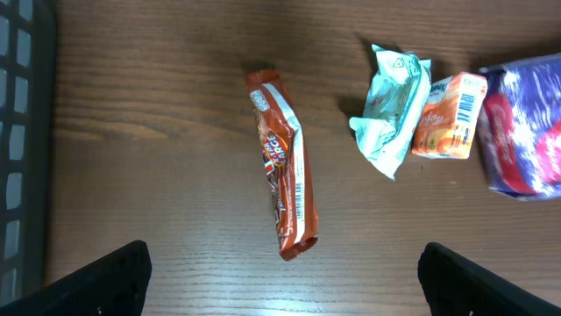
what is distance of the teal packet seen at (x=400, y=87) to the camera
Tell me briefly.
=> Its depth is about 10.2 inches.
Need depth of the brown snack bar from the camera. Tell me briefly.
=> I'd say 10.2 inches.
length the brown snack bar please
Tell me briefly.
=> Somewhere around 6.5 inches.
